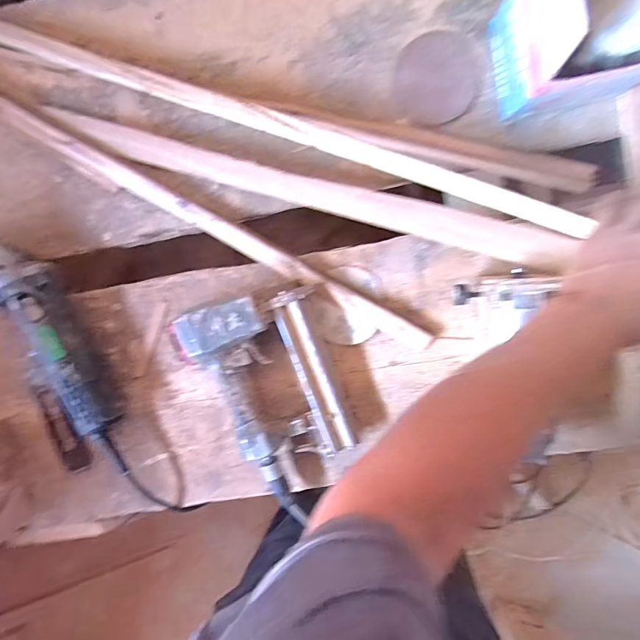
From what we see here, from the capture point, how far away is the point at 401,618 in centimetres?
16.2

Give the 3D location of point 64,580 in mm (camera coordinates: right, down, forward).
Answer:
(-1009, 1026, 1626)

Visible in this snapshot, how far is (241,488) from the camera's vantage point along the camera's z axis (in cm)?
56.1

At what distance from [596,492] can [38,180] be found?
151.4 centimetres

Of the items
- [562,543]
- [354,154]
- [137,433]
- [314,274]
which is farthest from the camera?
[562,543]

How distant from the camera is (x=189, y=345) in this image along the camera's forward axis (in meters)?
0.472

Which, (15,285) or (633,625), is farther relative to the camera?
(633,625)

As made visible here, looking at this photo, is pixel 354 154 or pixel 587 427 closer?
pixel 354 154

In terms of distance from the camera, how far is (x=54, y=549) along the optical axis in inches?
63.86

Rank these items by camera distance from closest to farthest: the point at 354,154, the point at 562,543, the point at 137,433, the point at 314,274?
the point at 354,154, the point at 314,274, the point at 137,433, the point at 562,543

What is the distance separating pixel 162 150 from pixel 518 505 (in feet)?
4.361

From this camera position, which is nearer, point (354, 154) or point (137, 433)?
point (354, 154)

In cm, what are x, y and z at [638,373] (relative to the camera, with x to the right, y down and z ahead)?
(38.5, 6.4, 49.7)

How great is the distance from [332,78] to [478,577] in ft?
4.733

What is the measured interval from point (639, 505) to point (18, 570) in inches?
83.99

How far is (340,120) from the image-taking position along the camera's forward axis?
480 millimetres

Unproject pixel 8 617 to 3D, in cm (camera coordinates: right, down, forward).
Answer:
(-116.6, 111.3, 154.1)

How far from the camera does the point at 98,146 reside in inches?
19.33

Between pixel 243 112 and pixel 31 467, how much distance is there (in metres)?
0.547

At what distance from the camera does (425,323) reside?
0.512 metres

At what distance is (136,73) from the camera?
1.538ft

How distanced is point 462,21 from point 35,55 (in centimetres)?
50.0

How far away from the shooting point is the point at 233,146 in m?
0.509
